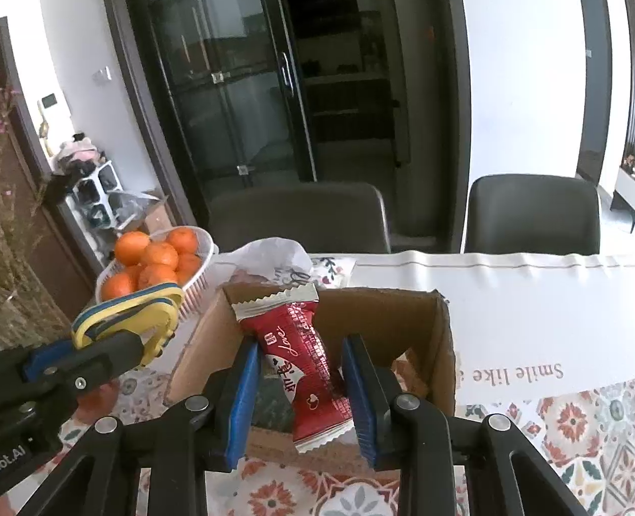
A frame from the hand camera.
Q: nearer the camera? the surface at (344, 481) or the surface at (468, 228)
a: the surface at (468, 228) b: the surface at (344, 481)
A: b
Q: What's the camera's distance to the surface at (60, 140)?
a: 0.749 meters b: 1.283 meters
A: b
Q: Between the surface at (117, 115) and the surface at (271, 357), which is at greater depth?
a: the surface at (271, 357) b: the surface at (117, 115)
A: b
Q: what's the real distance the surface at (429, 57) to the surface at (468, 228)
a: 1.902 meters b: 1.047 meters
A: b
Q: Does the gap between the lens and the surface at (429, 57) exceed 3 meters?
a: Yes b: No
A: b
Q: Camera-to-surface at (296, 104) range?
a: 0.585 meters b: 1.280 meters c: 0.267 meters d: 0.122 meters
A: b
